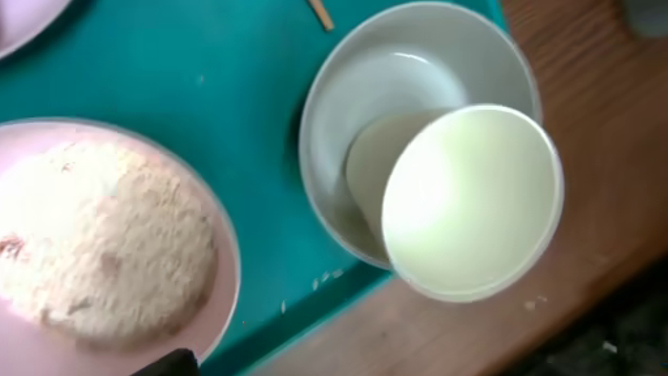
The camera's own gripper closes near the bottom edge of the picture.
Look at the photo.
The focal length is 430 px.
| sideways and up-down TCP shift to the small white cup @ <474, 201> | Right: 4cm; up: 1cm |
| lateral and vertical end effector move to the round metal bowl @ <341, 105> | Left: 1cm; up: 3cm |
| distance, fingertips to the smaller white dish @ <5, 346> | 18cm |
